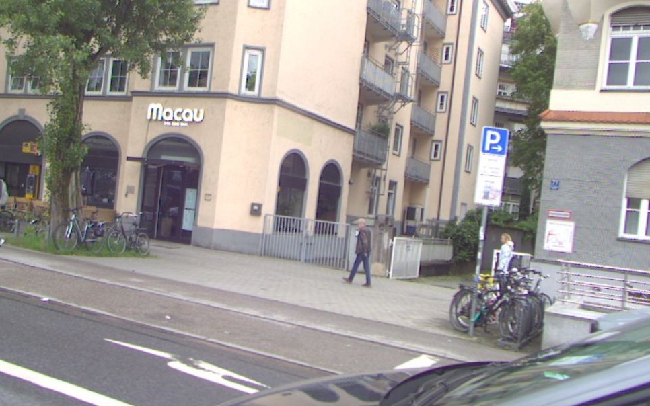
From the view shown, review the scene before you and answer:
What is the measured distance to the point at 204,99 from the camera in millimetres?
22930

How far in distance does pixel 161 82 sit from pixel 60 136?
28.2 feet

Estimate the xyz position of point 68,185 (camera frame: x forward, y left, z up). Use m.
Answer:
(16.39, 6.58, 0.45)

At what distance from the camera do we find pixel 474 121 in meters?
44.9

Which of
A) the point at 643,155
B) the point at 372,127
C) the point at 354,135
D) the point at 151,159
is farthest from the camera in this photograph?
the point at 372,127

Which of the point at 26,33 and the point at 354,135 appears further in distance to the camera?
the point at 354,135

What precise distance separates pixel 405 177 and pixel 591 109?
2069cm

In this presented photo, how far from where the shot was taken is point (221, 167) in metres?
22.6

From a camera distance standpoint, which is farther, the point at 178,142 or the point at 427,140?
the point at 427,140

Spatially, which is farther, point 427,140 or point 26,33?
point 427,140

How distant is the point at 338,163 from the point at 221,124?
6.70m

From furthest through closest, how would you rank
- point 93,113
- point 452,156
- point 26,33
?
point 452,156
point 93,113
point 26,33

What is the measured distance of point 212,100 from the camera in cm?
2278

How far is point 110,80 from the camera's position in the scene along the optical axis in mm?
26273

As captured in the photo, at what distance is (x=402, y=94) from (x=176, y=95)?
14.5 m

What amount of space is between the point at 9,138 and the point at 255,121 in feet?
42.7

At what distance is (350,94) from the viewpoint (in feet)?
93.4

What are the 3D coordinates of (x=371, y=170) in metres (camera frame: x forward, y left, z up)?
(34.16, -2.26, 1.59)

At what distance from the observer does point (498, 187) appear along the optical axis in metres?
11.0

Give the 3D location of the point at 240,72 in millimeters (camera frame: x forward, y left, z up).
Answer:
(22887, 2958, 4352)

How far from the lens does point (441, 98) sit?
43333 millimetres

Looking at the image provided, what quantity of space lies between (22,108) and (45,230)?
14170 millimetres

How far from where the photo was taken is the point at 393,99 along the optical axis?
113 ft
